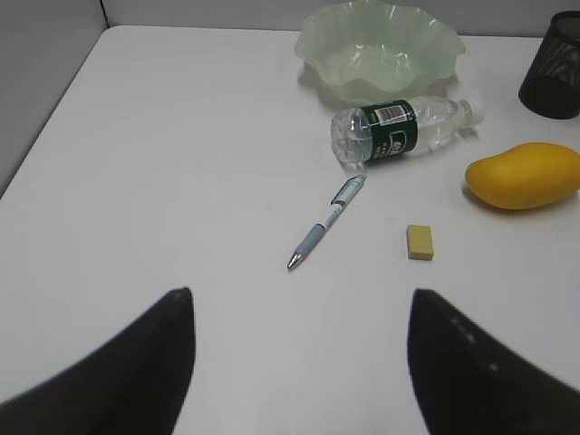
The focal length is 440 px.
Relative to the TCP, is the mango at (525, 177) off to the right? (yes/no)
Yes.
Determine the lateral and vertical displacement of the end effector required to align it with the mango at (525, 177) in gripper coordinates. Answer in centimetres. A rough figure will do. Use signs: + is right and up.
[22, -6]
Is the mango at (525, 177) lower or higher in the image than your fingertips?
Higher.
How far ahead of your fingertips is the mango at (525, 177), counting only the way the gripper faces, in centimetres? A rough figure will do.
30
